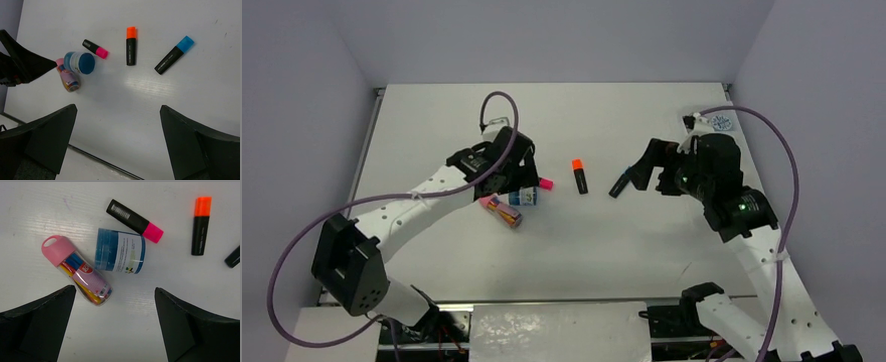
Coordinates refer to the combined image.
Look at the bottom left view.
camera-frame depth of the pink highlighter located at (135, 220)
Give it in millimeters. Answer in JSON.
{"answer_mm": 247}
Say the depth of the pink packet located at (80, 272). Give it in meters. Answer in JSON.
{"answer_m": 0.228}
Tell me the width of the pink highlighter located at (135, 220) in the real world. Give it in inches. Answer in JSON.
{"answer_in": 1.0}
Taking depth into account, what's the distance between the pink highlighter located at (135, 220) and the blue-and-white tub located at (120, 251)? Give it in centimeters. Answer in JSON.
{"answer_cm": 7.6}
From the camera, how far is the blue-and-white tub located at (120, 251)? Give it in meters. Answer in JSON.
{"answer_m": 0.206}
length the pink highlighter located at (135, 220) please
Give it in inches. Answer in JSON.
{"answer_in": 4.1}
